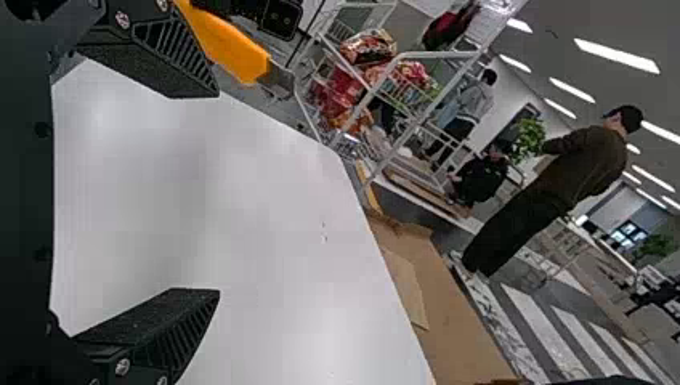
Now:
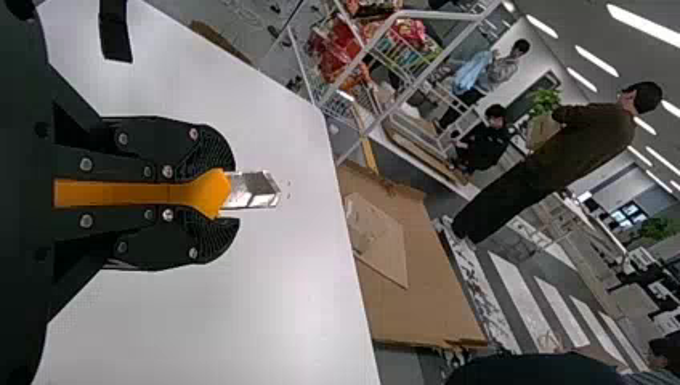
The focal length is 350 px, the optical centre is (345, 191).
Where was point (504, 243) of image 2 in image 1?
[515, 273]
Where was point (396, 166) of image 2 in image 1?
[398, 205]
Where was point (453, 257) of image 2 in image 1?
[467, 292]
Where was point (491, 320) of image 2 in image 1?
[518, 356]
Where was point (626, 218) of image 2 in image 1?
[626, 238]
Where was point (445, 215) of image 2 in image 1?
[453, 251]
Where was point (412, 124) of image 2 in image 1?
[408, 163]
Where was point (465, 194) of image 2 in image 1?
[469, 228]
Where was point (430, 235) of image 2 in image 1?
[443, 272]
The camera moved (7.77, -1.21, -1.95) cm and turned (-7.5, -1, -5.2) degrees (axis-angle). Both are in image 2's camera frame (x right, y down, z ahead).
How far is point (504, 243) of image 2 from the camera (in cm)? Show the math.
In image 1: (515, 273)
Lens distortion: small
Corrected for the turn = (515, 273) rotated by (7.5, 1, 5.2) degrees = (512, 241)
Disparity in x = 512 - 504 = 8 px, too small to triangulate
Depth by eye ≈ 405.9 cm
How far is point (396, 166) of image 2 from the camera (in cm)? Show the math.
In image 1: (398, 205)
Lens distortion: small
Corrected for the turn = (398, 205) rotated by (7.5, 1, 5.2) degrees = (405, 164)
Disparity in x = 405 - 396 = 9 px, too small to triangulate
Depth by eye ≈ 338.7 cm
